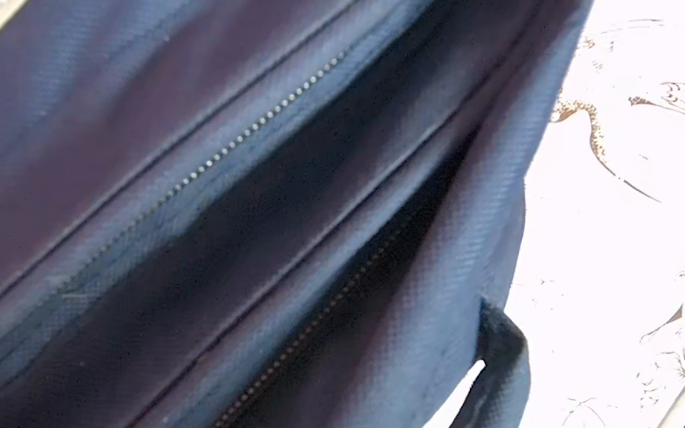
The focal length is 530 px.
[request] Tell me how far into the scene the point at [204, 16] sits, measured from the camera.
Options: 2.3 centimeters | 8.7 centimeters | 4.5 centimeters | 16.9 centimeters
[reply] 8.7 centimeters
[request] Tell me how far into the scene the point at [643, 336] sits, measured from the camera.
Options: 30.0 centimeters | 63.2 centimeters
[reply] 30.0 centimeters
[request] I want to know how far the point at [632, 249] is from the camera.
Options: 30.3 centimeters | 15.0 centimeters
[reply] 30.3 centimeters
